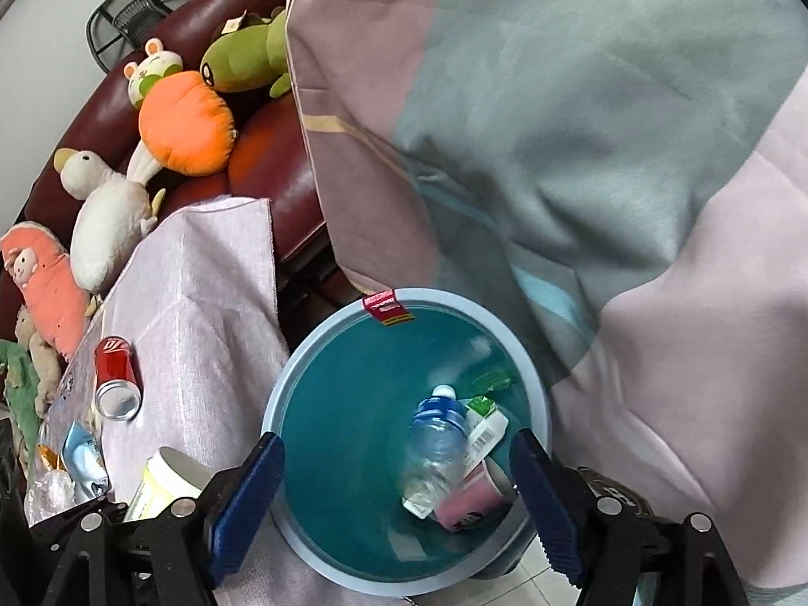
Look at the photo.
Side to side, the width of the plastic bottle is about 3 inches.
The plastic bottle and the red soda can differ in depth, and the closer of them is the red soda can.
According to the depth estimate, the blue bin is 14 inches from the camera.
